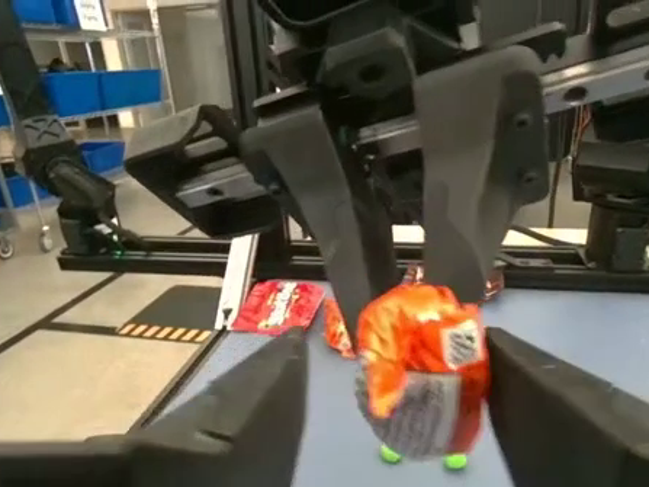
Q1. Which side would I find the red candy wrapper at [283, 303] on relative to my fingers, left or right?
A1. Left

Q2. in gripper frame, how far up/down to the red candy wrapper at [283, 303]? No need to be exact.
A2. Down by 13 cm

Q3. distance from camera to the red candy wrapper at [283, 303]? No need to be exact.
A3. 44 cm

